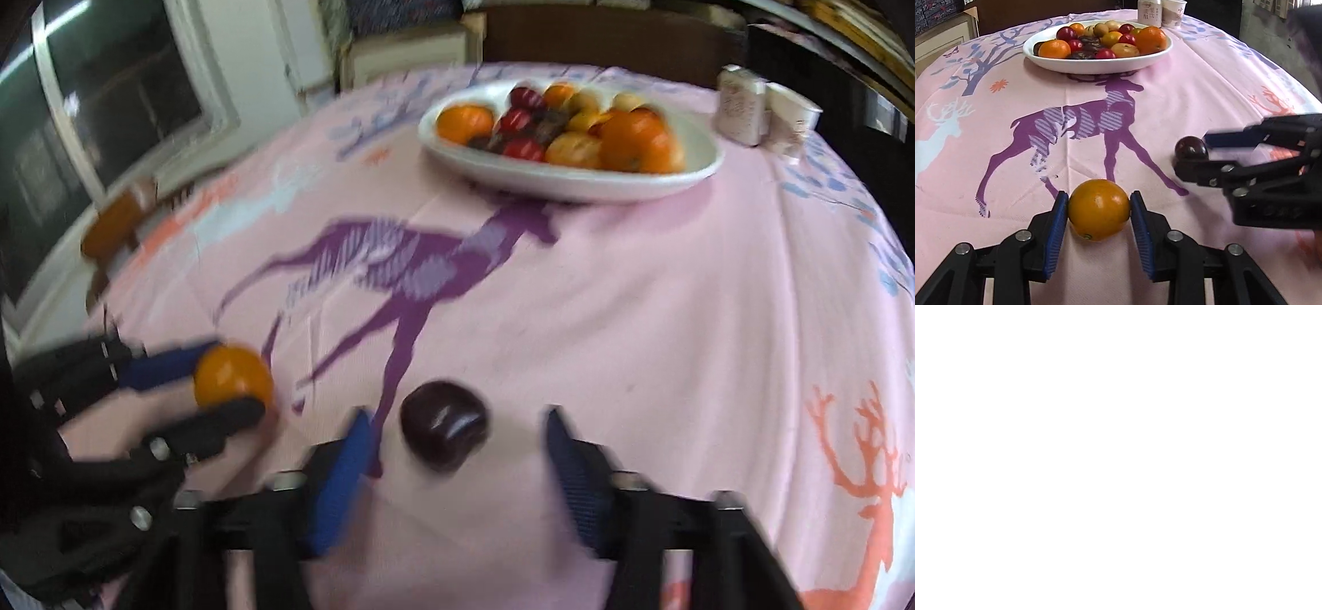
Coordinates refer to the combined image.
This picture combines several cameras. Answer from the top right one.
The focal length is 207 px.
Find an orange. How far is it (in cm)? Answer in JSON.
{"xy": [1098, 209], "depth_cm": 10.7}
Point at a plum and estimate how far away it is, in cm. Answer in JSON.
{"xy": [1190, 146], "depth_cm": 15.7}
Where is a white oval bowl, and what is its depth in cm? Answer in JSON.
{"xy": [1098, 68], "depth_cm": 24.6}
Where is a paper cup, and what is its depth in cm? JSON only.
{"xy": [1173, 12], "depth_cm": 42.8}
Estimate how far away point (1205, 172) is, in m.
0.123
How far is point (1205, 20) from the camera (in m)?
1.130
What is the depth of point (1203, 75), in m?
0.280
